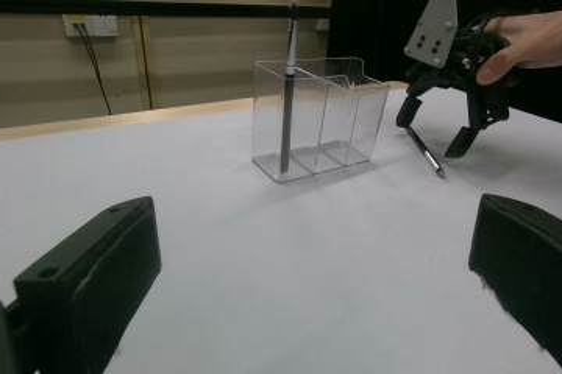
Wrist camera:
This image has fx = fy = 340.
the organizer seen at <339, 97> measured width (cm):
13.2
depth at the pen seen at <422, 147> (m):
0.416
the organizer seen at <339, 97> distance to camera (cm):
30.8
